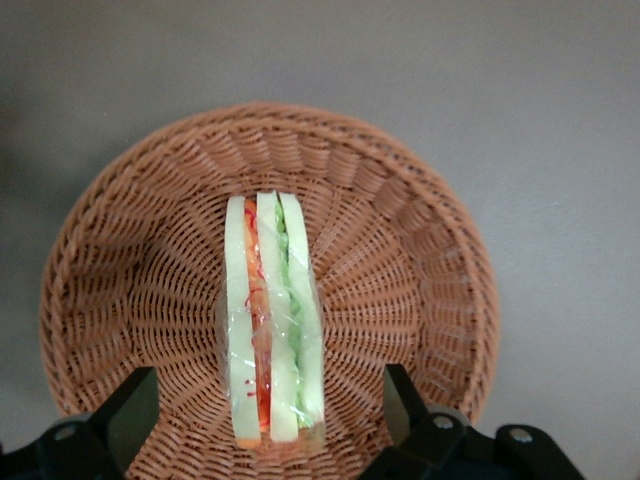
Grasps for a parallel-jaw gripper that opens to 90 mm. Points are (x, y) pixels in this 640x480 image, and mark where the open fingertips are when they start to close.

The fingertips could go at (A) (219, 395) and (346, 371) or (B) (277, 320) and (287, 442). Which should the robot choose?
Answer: A

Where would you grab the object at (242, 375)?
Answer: [[212, 336], [332, 314]]

